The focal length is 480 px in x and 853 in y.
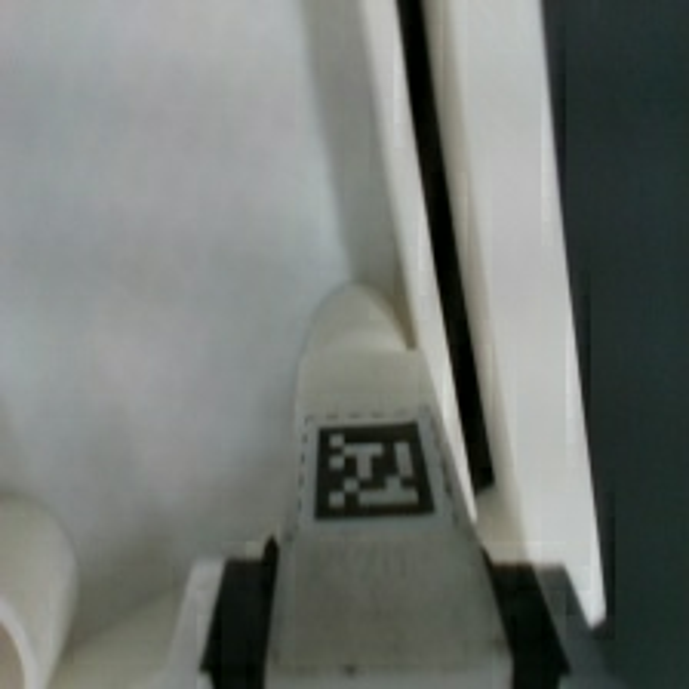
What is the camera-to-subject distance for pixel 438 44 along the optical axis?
0.114 metres

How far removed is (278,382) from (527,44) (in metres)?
0.088

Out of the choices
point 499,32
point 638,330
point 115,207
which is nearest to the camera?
point 499,32

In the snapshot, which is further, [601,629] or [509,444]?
[601,629]

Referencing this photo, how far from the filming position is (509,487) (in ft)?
0.449

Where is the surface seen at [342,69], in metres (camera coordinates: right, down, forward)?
(-0.002, -0.043, 0.138)

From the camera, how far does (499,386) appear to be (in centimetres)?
13.0

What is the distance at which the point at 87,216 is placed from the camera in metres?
0.141

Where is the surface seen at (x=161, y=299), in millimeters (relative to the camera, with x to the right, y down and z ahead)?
(-56, -7, 146)

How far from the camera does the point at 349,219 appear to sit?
5.74 inches

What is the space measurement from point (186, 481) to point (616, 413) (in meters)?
0.145

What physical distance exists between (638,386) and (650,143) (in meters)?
0.046

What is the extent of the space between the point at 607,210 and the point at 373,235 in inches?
2.93

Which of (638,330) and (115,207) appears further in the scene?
(638,330)

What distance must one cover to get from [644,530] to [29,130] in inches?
8.36

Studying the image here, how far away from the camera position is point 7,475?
0.152 metres

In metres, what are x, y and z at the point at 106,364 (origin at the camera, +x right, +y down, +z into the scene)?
(-0.074, 0.004, 0.149)

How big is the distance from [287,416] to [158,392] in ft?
0.131

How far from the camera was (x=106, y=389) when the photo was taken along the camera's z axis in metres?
0.150

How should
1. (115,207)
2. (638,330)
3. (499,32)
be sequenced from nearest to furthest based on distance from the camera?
1. (499,32)
2. (115,207)
3. (638,330)

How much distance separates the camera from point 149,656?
0.157 meters

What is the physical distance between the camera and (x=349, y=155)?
142mm

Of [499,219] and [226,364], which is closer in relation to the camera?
[499,219]
